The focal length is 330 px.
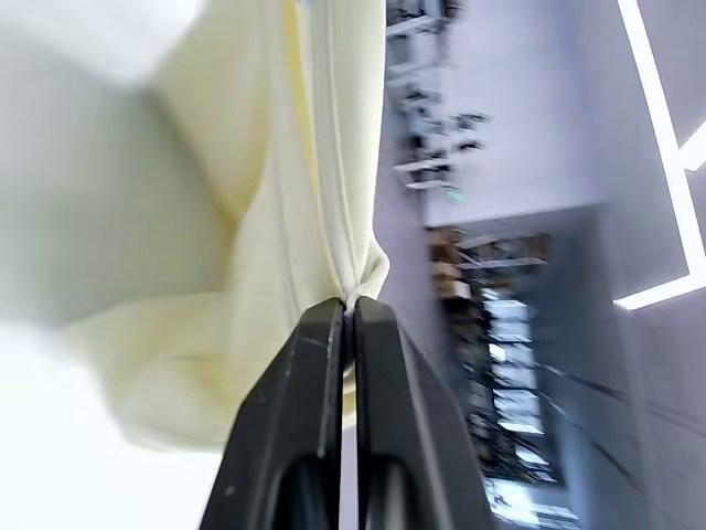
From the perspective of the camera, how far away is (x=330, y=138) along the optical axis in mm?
88

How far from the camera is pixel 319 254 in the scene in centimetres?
9.6

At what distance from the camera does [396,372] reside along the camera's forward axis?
0.06m

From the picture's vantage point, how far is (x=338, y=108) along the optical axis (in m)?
0.09

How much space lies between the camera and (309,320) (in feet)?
0.25

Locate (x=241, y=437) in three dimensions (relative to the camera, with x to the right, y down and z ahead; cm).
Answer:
(-1.9, 2.6, 5.6)

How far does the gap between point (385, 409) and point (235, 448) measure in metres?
0.03

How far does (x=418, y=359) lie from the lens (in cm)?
6.8

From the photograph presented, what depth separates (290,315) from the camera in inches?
4.42

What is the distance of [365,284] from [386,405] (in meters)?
0.04

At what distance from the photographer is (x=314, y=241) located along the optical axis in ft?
0.32

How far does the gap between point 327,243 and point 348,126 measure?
1.22 inches

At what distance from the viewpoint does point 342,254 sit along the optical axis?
0.09 m

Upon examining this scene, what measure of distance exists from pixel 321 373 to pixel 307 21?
0.285 ft

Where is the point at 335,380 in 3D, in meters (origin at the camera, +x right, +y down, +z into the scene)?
(-0.003, 0.018, 0.063)

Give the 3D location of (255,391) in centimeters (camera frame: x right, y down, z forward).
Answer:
(-1.8, 2.0, 6.3)
